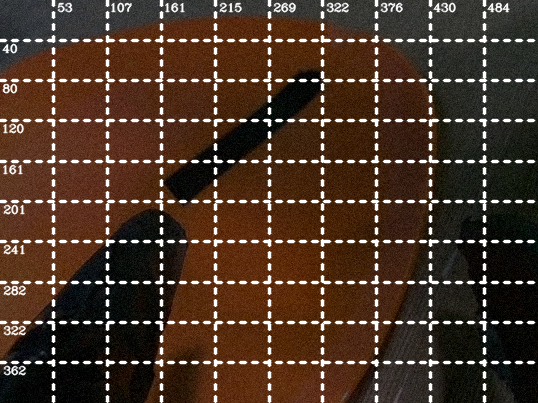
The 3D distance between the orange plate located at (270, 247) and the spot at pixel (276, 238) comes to three millimetres.
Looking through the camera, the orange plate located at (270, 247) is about one hundred thirty-five millimetres away.
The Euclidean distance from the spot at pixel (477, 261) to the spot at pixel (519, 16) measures one hundred forty-seven millimetres.
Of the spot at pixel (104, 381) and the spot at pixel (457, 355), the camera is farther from the spot at pixel (457, 355).
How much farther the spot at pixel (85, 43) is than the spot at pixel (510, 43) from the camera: fifty-nine millimetres.
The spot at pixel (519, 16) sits one hundred seventy-eight millimetres from the camera.
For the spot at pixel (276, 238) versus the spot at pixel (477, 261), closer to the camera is the spot at pixel (477, 261).
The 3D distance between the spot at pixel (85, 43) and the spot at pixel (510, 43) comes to two hundred nine millimetres.
